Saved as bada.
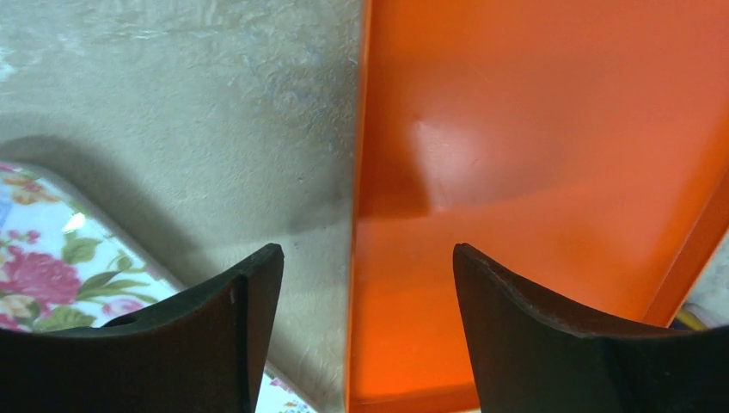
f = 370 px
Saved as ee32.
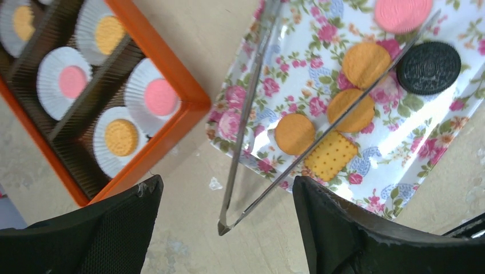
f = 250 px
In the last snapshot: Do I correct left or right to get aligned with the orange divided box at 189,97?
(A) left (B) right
A
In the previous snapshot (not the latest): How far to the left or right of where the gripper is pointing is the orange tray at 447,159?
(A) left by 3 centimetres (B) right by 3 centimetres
B
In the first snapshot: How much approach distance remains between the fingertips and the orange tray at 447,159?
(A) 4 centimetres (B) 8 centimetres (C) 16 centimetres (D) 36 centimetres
A
